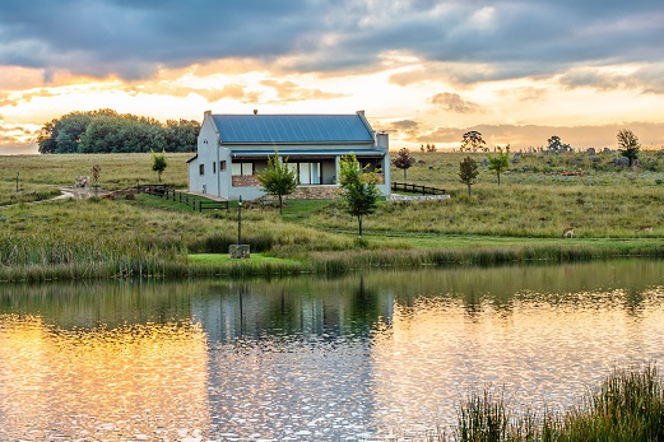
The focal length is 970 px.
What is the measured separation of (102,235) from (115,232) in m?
1.35

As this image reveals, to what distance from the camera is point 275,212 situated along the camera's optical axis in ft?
200

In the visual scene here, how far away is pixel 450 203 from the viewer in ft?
215

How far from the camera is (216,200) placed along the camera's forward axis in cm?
6652

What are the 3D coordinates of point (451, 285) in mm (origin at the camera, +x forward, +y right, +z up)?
(36490, 4422, -2396)

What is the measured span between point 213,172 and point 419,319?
45.0 metres

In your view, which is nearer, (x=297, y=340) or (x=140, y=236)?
(x=297, y=340)

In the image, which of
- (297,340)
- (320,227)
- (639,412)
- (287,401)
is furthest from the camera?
(320,227)

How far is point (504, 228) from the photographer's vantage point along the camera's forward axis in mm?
54928

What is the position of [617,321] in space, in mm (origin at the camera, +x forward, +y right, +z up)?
(26791, 7675, -2698)

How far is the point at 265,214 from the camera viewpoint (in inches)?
2331

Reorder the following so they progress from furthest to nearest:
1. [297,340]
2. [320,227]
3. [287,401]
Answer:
[320,227], [297,340], [287,401]

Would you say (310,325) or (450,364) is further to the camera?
(310,325)

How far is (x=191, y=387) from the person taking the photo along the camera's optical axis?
19.0m

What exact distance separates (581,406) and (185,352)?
10157 millimetres

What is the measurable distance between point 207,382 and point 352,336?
6.02 metres

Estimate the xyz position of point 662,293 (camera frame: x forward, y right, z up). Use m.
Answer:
(33.13, 10.97, -2.40)

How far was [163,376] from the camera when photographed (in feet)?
66.4

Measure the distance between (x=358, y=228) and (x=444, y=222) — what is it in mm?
5890

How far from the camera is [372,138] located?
237 ft

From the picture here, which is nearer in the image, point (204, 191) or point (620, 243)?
point (620, 243)

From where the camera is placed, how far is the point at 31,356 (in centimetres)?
2279

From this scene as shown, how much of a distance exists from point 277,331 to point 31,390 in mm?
8247
